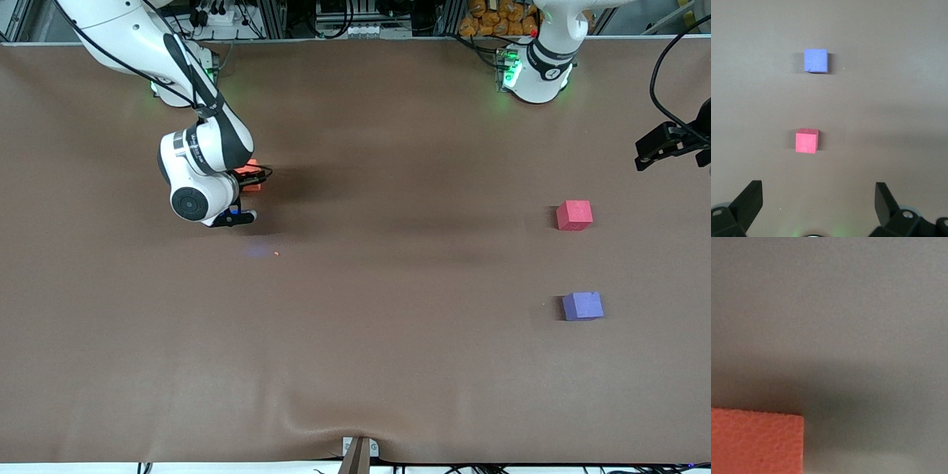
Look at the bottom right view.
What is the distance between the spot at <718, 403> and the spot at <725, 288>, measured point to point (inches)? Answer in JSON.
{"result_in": 2.0}
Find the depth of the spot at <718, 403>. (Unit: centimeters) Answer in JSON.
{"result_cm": 15.7}
